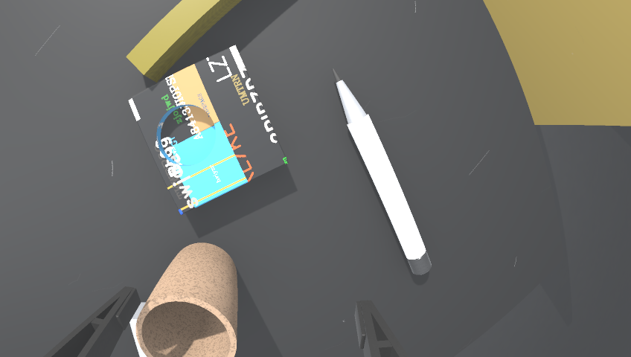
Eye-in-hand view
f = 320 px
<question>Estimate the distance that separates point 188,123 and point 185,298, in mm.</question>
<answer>86</answer>
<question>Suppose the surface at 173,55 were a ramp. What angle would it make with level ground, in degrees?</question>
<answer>90</answer>
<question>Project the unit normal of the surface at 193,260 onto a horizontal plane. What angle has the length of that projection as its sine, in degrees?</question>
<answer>89</answer>
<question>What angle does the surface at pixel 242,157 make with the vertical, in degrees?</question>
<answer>90</answer>
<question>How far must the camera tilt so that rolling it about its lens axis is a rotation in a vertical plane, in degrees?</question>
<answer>77</answer>
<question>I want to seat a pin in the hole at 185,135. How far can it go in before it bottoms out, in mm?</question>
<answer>7</answer>
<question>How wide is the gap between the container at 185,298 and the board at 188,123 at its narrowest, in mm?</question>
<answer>19</answer>
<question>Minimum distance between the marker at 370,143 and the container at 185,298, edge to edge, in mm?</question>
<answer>88</answer>
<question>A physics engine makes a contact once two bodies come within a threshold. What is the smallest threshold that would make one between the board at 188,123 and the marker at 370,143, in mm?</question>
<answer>37</answer>
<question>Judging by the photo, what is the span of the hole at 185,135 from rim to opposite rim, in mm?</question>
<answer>29</answer>
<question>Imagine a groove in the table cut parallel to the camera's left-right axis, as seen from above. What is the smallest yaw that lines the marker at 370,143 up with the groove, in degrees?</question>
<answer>63</answer>
